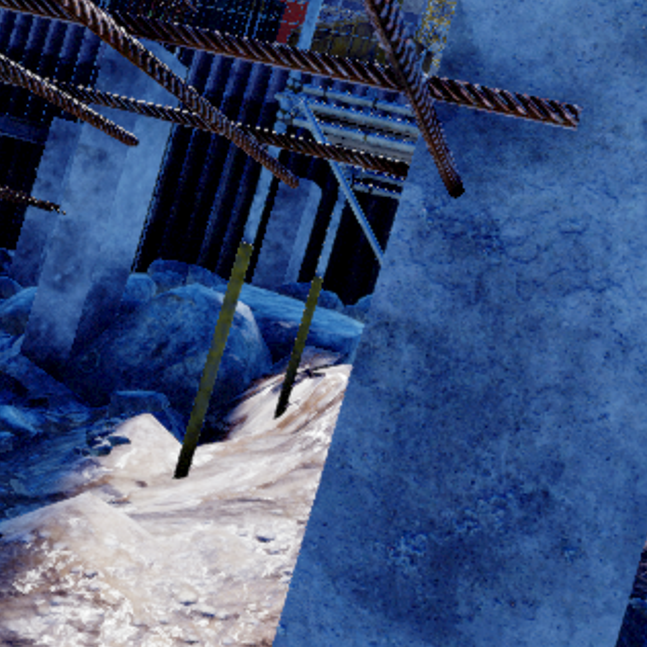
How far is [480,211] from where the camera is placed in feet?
4.01

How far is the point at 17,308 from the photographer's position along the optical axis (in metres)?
10.8

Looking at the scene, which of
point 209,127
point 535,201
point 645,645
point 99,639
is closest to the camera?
point 535,201

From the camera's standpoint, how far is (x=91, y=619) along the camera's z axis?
2350 mm

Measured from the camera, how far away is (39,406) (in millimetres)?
6776

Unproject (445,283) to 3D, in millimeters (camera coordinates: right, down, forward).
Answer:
(238, -75, 1233)

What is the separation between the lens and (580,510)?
112cm

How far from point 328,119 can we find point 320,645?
13.2 feet

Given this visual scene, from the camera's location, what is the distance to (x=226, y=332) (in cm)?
447

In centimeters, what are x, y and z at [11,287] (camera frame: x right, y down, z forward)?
(-550, -62, 1269)

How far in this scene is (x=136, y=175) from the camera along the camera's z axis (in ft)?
25.1

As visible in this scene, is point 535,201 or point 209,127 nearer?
point 535,201

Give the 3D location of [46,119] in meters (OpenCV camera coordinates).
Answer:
(-6.53, -4.88, 17.04)

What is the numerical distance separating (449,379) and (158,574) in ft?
6.43

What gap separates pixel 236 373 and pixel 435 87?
6284 millimetres

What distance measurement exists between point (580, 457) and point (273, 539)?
227cm

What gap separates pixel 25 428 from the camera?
5722mm

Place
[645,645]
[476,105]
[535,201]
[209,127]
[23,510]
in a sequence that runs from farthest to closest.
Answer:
[23,510], [645,645], [209,127], [535,201], [476,105]

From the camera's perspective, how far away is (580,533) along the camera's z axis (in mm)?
1118

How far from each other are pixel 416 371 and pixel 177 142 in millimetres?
15662

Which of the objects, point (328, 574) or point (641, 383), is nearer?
point (641, 383)

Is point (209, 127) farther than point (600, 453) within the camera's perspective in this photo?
Yes

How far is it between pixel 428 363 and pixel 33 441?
5217 millimetres
